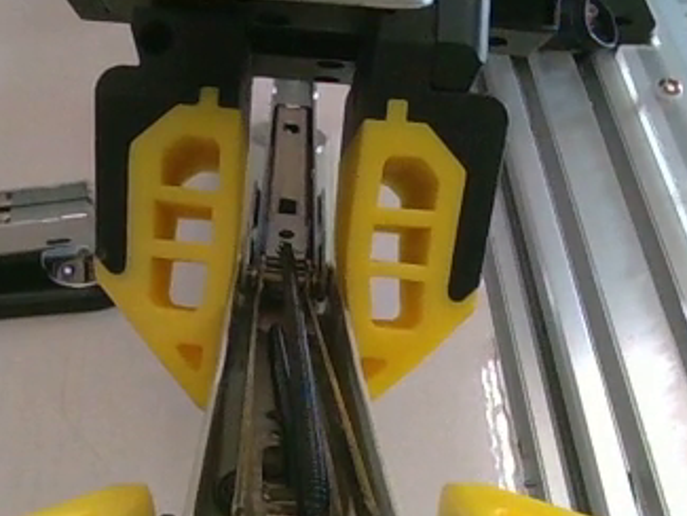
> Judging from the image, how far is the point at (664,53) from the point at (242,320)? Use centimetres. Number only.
32.2
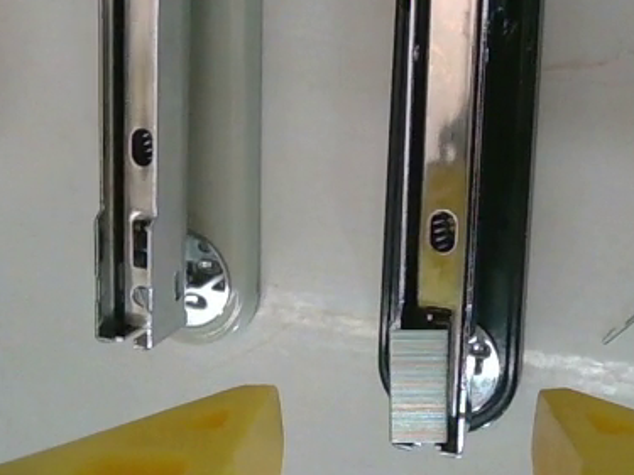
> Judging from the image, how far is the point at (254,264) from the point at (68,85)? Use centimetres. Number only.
7.6
